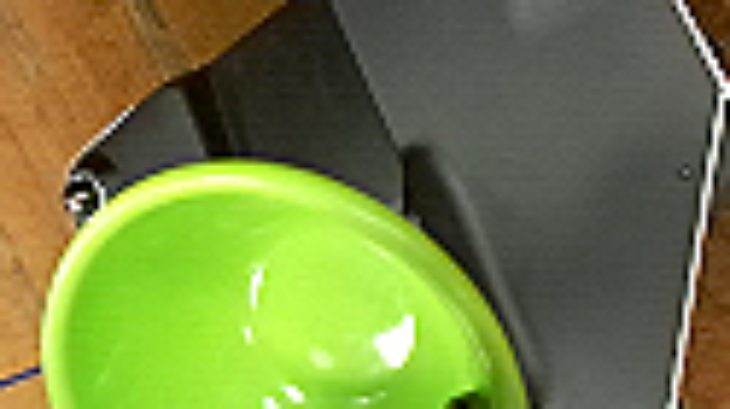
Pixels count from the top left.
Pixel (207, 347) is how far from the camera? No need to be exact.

Pixel (207, 347) lies at roughly 16 centimeters from the camera.

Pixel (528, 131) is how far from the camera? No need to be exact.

Pixel (528, 131) lies at roughly 38 centimeters from the camera.

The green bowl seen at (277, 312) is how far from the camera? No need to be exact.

The green bowl seen at (277, 312) lies at roughly 16 centimeters from the camera.

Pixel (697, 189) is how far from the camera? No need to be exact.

Pixel (697, 189) lies at roughly 34 centimeters from the camera.

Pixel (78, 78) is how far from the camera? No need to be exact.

Pixel (78, 78) lies at roughly 99 centimeters from the camera.

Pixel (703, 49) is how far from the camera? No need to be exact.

Pixel (703, 49) lies at roughly 33 centimeters from the camera.

